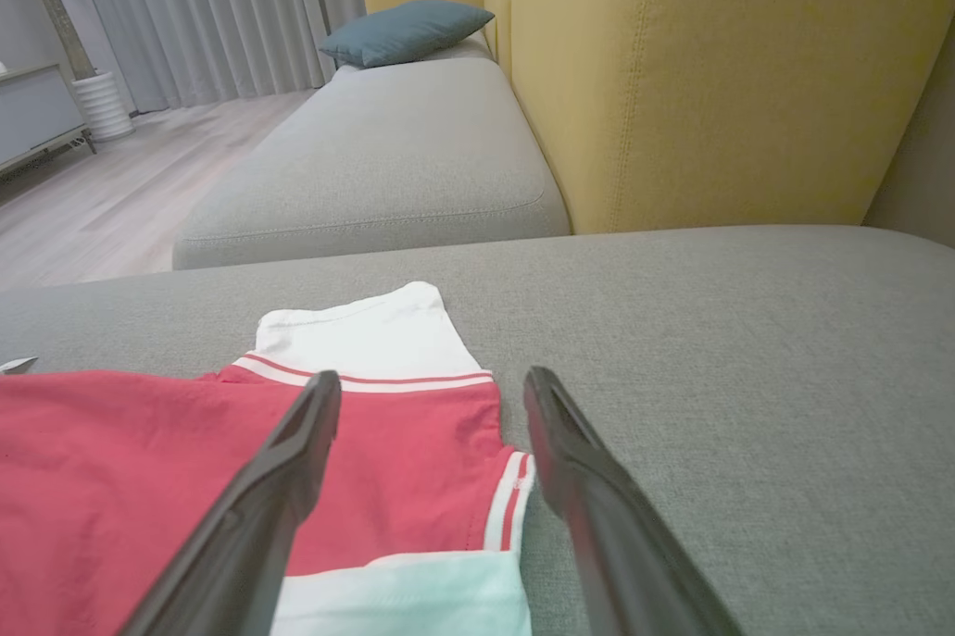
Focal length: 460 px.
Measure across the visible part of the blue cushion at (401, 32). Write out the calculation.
Physical span ~ 60.7 cm
Edge pixels: (320, 44), (490, 20)
Span in the image = sqrt((490 - 320)**2 + (44 - 20)**2) = 172 px
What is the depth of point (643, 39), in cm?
41.3
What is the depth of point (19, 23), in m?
2.533
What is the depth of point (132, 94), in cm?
350.4
